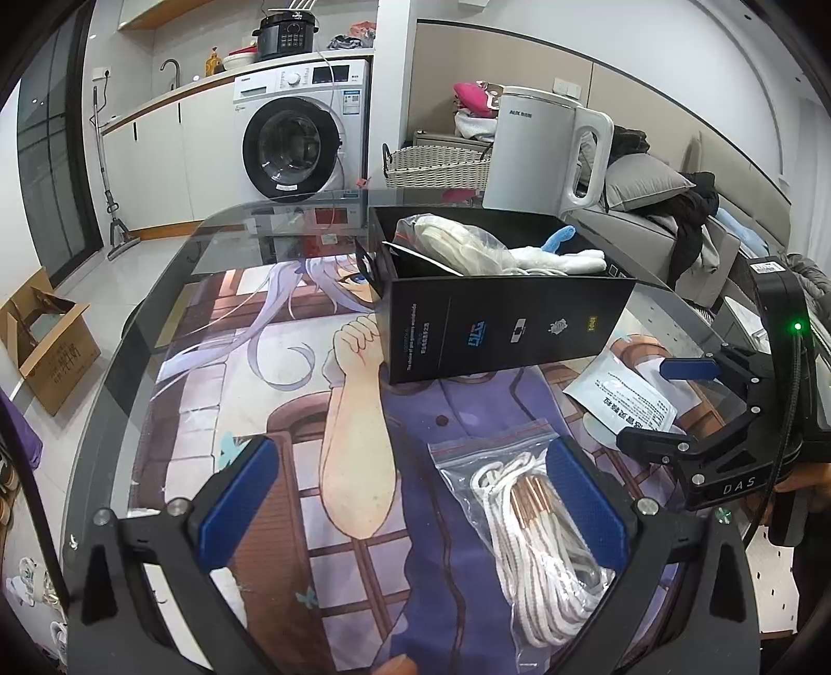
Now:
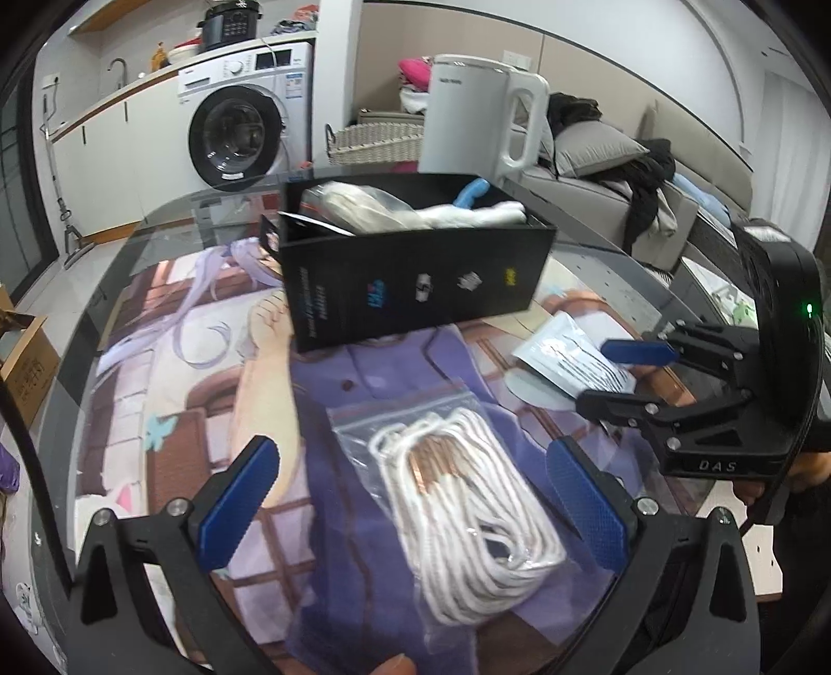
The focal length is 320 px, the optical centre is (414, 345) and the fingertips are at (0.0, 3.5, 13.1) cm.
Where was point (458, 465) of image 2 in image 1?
[551, 502]
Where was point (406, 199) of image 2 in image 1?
[503, 240]
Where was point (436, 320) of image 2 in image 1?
[522, 360]
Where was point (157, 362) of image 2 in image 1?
[230, 377]
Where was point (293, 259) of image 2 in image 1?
[402, 294]
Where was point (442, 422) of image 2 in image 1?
[536, 462]
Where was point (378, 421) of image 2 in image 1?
[475, 459]
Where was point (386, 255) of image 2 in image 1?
[490, 298]
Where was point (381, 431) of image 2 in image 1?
[482, 469]
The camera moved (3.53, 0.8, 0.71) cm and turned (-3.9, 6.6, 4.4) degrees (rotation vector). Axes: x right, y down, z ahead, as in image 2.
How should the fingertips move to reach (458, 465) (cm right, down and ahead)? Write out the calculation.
Match in image 1: (551, 502)
Lens distortion: too large to triangulate
Estimated depth ≈ 12.9 cm
Right of the camera ≈ 1.9 cm
Down from the camera ≈ 5.1 cm
Offset = (right, down, depth) − fingertips = (1.9, 5.1, 12.9) − (0.0, 3.5, 13.1) = (1.9, 1.6, -0.2) cm
Between the fingers? maybe
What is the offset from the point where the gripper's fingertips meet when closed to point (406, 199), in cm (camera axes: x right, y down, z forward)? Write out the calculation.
Match in image 1: (503, 240)
Lens distortion: too large to triangulate
Estimated depth ≈ 26.1 cm
Right of the camera ≈ -0.6 cm
Down from the camera ≈ -12.8 cm
Offset = (right, down, depth) − fingertips = (-0.6, -12.8, 26.1) − (0.0, 3.5, 13.1) = (-0.6, -16.3, 13.0) cm
Between the fingers? no
